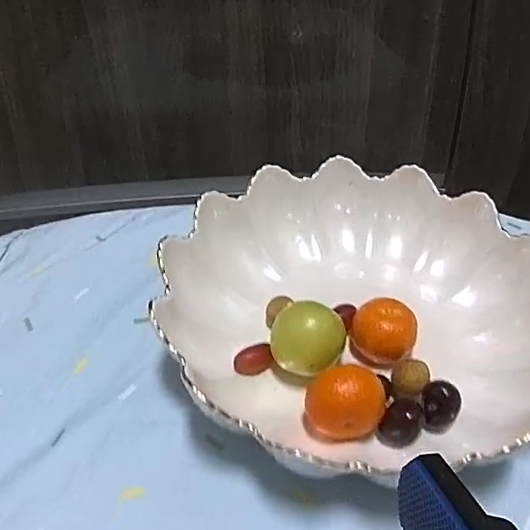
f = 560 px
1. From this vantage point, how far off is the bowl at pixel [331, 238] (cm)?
44.1 cm
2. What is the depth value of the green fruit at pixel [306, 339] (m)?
0.337 m
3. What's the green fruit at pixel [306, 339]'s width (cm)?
4.7 cm
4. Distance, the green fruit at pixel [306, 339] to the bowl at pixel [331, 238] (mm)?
136 mm
